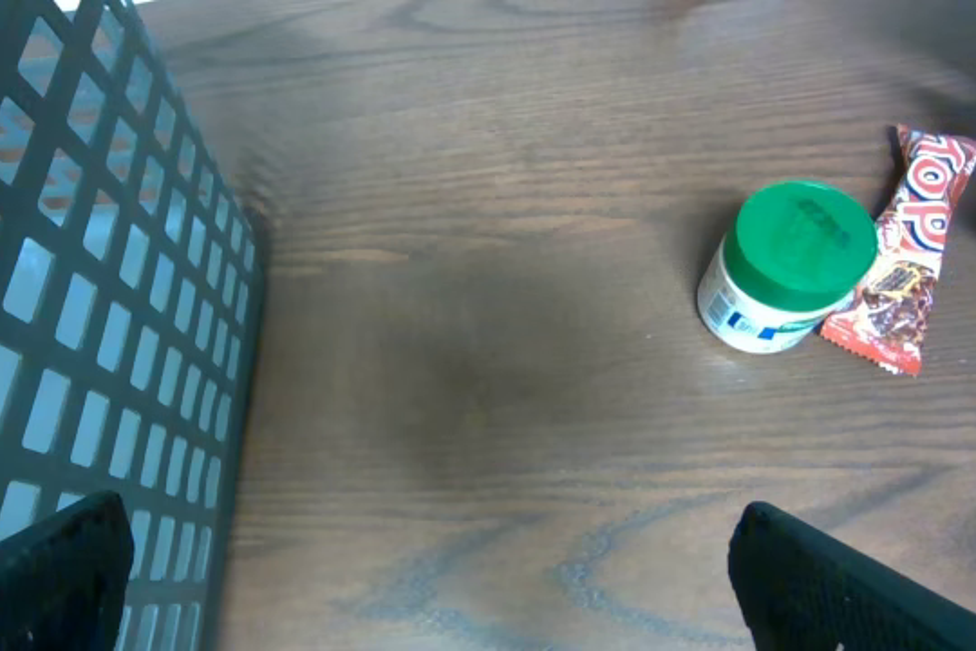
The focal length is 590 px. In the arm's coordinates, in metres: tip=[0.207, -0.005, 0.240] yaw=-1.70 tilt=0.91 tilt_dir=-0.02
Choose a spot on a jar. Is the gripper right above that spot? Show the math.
Jar: at (792, 261)
Going straight down, the gripper lands at: (501, 587)
Offset right in the picture ~ 0.151 m
Offset up in the picture ~ 0.144 m
Picture right, in the arm's axes = (cos(yaw), sin(yaw)) = (cos(-1.70), sin(-1.70)) = (-0.129, -0.992)
Picture up, in the arm's axes = (-sin(yaw), cos(yaw)) = (0.992, -0.129)
Move = offset right * picture right + offset up * picture up = 0.151 * (-0.129, -0.992) + 0.144 * (0.992, -0.129) = (0.123, -0.168) m
Target = tip + move = (0.207, -0.005) + (0.123, -0.168) = (0.330, -0.173) m
Length of the move = sqrt(0.123**2 + (-0.168)**2) = 0.208 m
Lined up (within 0.02 m)? 0.208 >= 0.02, so no
